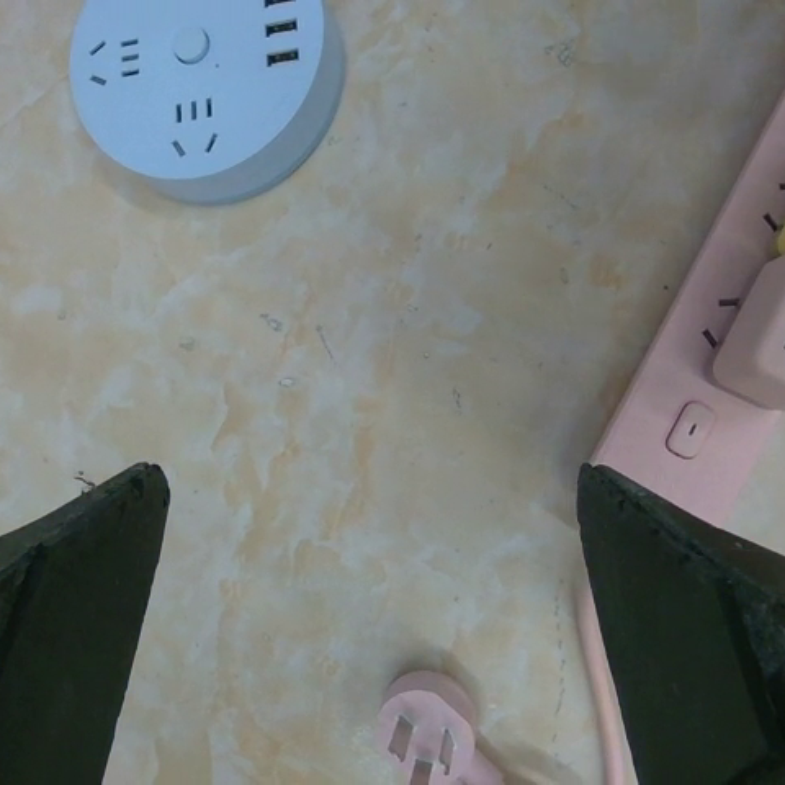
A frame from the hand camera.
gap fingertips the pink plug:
0.142 m
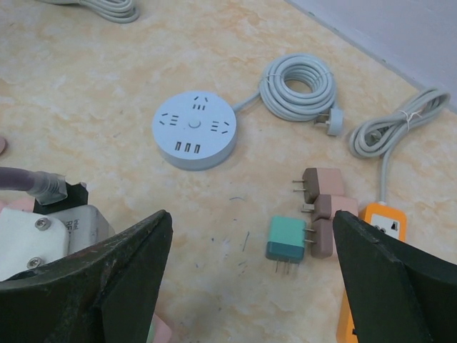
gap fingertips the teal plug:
0.199 m
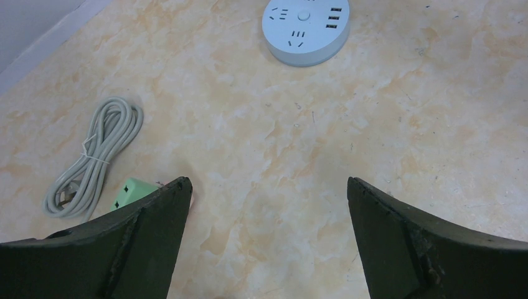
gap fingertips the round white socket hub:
0.249 m
